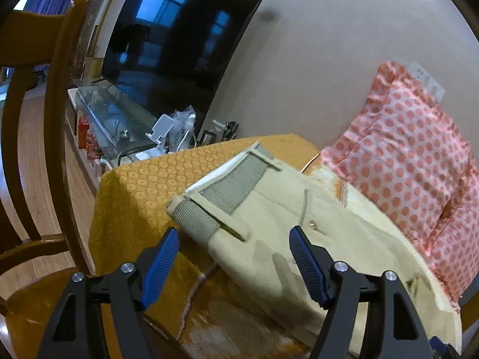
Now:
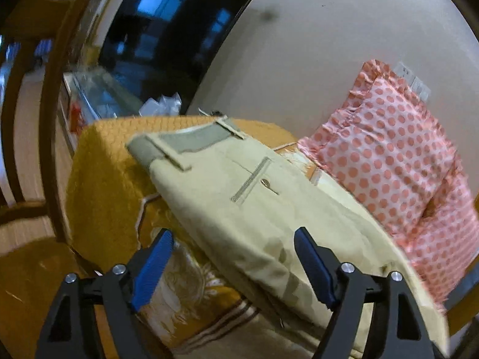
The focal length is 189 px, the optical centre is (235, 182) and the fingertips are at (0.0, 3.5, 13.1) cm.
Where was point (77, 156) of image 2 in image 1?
[99, 203]
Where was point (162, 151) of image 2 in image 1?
[215, 217]
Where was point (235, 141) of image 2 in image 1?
[273, 176]
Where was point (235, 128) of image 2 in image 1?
[269, 156]
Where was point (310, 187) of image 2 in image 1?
[343, 212]
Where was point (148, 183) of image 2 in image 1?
[205, 257]
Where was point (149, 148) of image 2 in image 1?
[199, 216]
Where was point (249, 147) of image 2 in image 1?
[287, 179]
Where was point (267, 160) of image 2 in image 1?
[307, 194]
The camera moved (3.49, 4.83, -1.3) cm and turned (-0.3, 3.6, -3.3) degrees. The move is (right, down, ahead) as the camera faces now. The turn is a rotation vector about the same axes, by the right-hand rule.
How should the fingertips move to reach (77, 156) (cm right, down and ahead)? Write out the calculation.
Match in image 1: (99, 203)
Lens distortion: too large to triangulate
Depth ≈ 17.7 cm
Right of the camera ≈ -20.4 cm
Down from the camera ≈ -3.3 cm
From the fingertips = (right, down, depth) - fingertips = (-20.4, -3.3, 17.7) - (0.0, 3.5, 13.1) = (-20.4, -6.8, 4.6) cm
Would closing now pinch that exact spot? no
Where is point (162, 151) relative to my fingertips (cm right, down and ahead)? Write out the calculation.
Match in image 1: (215, 217)
Lens distortion: small
With the camera's turn undone = (215, 217) rotated by (0.3, -3.6, 3.3) degrees = (201, 215)
Disparity in y = 215 - 151 = 64 px
Pixels from centre = 215 - 182 = 33 px
Depth = (focal length * move down - pixels from centre * move ahead) / disparity = (189 * 4.83 - 33 * (-1.3)) / 64 = (912.87 - (-42.9)) / 64 = 955.77 / 64 = 14.9 cm
Right of the camera ≈ -6.1 cm
Down from the camera ≈ -2.7 cm
From the fingertips = (right, down, depth) - fingertips = (-6.1, -2.7, 14.9) - (0.0, 3.5, 13.1) = (-6.1, -6.2, 1.8) cm
Would closing now pinch that exact spot? no
